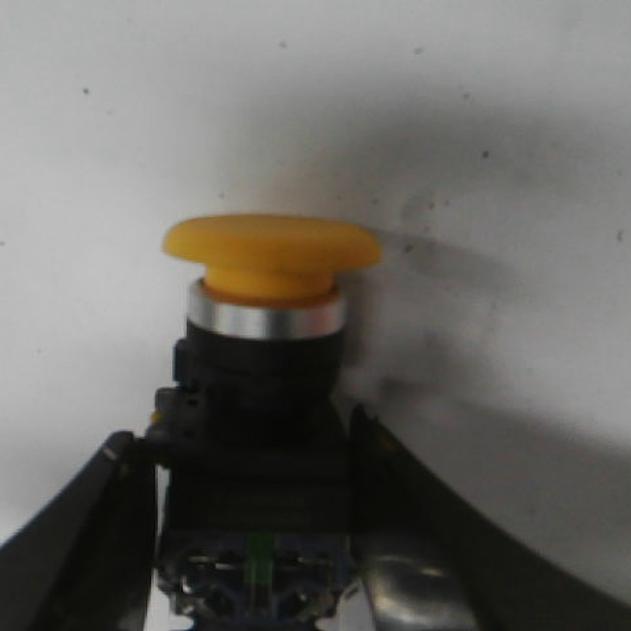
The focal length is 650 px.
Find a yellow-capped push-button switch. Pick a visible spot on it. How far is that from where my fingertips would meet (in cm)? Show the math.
Where the fingertips would meet: at (253, 477), depth ≈ 11.7 cm
Yellow-capped push-button switch: at (264, 259), depth ≈ 10.1 cm
Forward = object depth - fingertip depth = 10.1 - 11.7 = -1.6 cm
Right of the fingertips ≈ 0.1 cm
Down from the fingertips ≈ -3.8 cm
Straight-line distance = √(forward² + right² + down²) = √((-1.6)² + 0.1² + (-3.8)²) = 4.1 cm
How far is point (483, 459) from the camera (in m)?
0.139
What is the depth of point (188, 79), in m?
0.130
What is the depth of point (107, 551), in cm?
8.5
